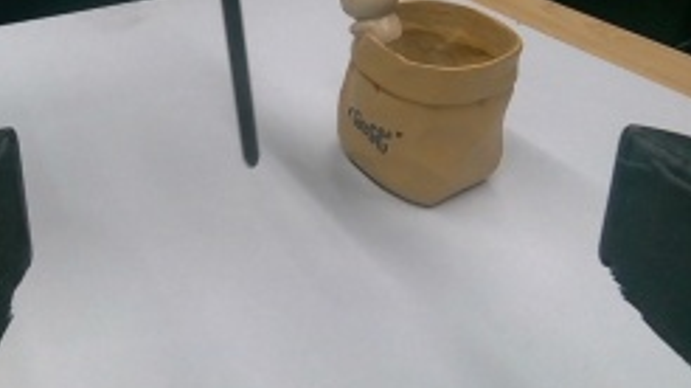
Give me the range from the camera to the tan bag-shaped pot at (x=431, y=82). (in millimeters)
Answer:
Depth: 260 millimeters.
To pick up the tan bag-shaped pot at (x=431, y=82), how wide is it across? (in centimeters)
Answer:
Looks like 7.5 centimeters.
